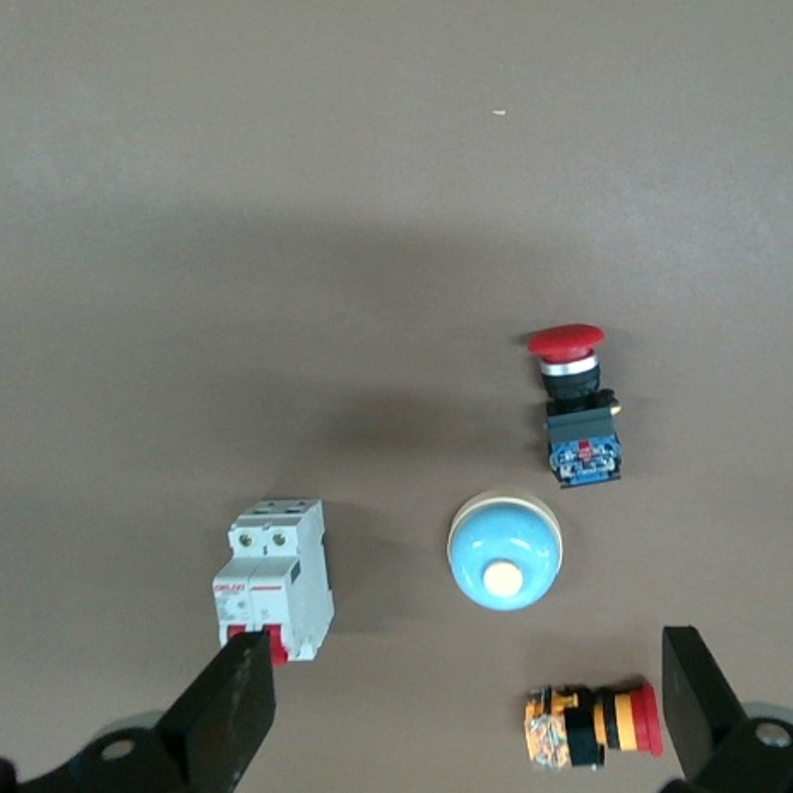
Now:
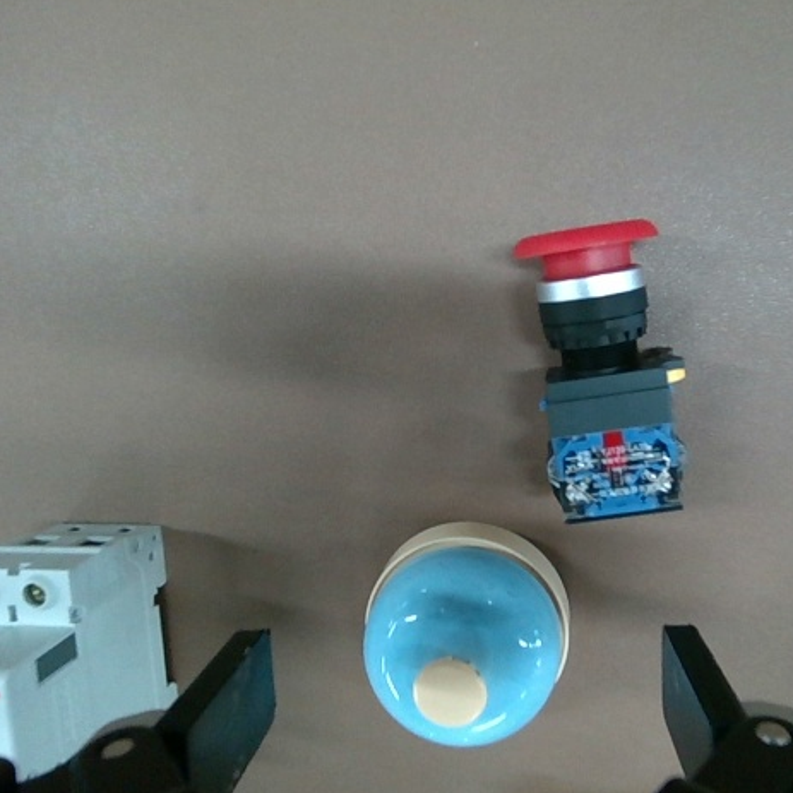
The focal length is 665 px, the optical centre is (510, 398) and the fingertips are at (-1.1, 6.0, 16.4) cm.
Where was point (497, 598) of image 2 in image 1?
[523, 529]
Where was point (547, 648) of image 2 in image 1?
[551, 554]
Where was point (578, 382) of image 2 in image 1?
[564, 415]
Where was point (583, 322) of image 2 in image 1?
[566, 386]
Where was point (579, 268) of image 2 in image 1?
[563, 358]
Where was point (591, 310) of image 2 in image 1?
[570, 380]
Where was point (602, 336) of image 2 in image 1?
[576, 392]
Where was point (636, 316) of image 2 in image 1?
[594, 380]
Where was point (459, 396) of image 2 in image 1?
[497, 419]
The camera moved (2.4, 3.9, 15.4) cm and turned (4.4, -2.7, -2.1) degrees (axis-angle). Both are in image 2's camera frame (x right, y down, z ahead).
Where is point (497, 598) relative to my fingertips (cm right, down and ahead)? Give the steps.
In image 1: (523, 529)
Lens distortion: small
With the camera's turn undone = (523, 529) rotated by (-4.4, 2.7, 2.1) degrees = (549, 584)
Disparity in x = 549 - 497 = 52 px
Pixels from centre = 549 - 510 = 39 px
Depth = (focal length · move right - pixels from centre · move ahead) / disparity = (665 · 2.4 - 39 · 15.4) / 52 = (1596 - 600.6) / 52 = 995.4 / 52 = 19.1 cm
Right of the camera = (x - centre x) · depth / focal length = (497 - 510) · 19.1 / 665 = -0.4 cm
Down from the camera = (y - centre y) · depth / focal length = (598 - 398) · 19.1 / 665 = 5.7 cm
From the fingertips = (right, down, depth) - fingertips = (-0.4, 5.7, 19.1) - (-1.1, 6.0, 16.4) = (0.7, -0.3, 2.7) cm
Between the fingers? no
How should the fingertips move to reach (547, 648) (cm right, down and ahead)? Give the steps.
In image 1: (551, 554)
Lens distortion: small
With the camera's turn undone = (551, 554) rotated by (-4.4, 2.7, 2.1) degrees = (577, 612)
Disparity in y = 612 - 648 = -36 px
Pixels from centre = 612 - 398 = 214 px
Depth = (focal length · move down - pixels from centre · move ahead) / disparity = (665 · 3.9 - 214 · 15.4) / (-36) = (2593.5 - 3295.6) / (-36) = -702.1 / (-36) = 19.5 cm
Right of the camera = (x - centre x) · depth / focal length = (547 - 510) · 19.5 / 665 = 1.1 cm
Down from the camera = (y - centre y) · depth / focal length = (648 - 398) · 19.5 / 665 = 7.3 cm
From the fingertips = (right, down, depth) - fingertips = (1.1, 7.3, 19.5) - (-1.1, 6.0, 16.4) = (2.2, 1.3, 3.1) cm
Between the fingers? no
